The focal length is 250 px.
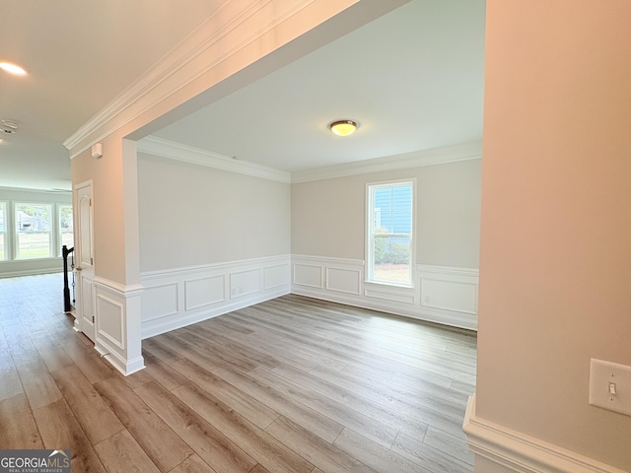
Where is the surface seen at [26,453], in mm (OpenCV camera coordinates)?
(-1882, 1414, 1634)

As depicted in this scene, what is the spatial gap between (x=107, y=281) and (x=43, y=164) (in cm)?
380

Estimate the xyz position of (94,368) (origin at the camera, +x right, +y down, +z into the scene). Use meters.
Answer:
(-2.33, 1.39, 2.64)

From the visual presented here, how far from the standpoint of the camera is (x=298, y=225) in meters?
5.49

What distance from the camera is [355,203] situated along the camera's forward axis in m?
4.70

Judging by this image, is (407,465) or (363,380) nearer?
(407,465)

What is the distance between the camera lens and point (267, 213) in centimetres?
510

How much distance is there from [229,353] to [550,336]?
305 cm

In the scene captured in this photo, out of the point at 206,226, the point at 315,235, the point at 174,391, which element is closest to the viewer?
the point at 174,391

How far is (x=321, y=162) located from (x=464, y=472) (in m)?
4.20

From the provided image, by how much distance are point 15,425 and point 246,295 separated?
3.03m

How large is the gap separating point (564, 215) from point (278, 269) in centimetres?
504

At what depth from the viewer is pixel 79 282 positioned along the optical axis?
3621mm

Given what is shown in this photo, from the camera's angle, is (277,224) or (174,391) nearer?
(174,391)

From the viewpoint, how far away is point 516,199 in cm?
65

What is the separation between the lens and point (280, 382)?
241cm

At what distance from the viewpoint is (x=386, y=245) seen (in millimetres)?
4469

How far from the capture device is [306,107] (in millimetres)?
2461

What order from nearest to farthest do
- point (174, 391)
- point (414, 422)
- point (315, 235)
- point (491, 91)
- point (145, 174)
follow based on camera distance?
point (491, 91), point (414, 422), point (174, 391), point (145, 174), point (315, 235)

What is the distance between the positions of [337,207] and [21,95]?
4102 mm

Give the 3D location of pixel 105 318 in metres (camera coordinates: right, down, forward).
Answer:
(-2.45, 0.96, 2.92)

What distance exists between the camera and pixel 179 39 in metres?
1.60

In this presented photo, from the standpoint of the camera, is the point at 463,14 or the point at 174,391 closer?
the point at 463,14
